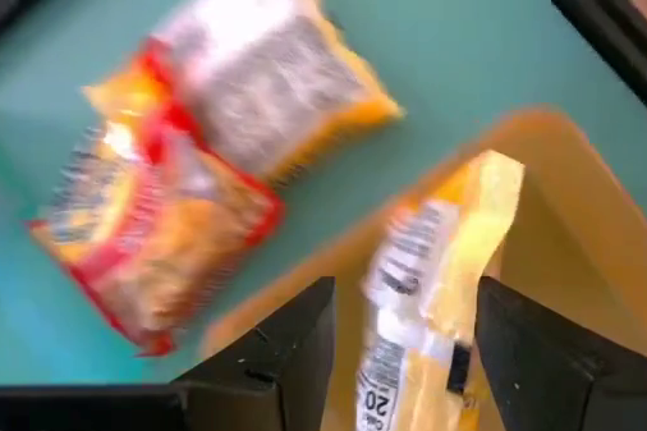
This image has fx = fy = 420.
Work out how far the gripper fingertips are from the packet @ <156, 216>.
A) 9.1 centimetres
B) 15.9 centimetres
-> B)
